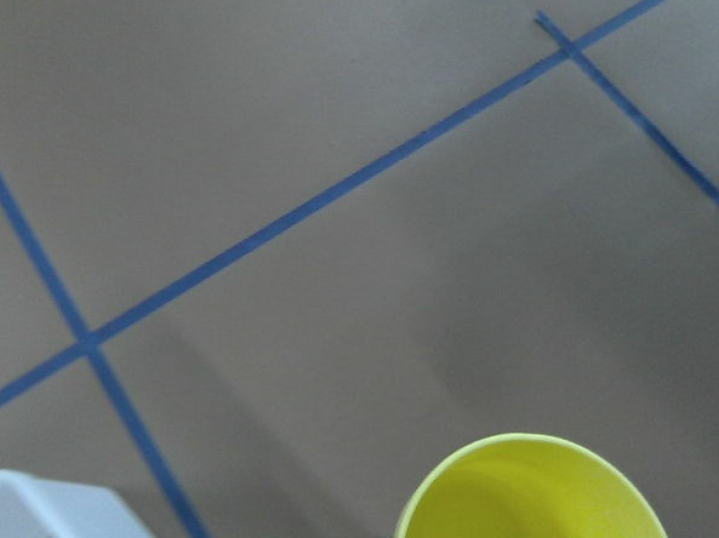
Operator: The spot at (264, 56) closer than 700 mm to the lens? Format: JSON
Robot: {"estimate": true}
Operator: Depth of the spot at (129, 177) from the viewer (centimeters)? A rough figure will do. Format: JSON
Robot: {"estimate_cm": 38}
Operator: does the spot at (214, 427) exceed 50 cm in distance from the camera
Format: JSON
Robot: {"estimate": false}
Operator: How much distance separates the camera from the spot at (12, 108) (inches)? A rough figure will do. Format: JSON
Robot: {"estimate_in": 16}
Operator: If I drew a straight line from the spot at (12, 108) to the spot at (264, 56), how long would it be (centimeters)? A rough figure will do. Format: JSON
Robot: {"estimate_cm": 18}
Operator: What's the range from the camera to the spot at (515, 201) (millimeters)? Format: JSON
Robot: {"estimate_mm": 383}
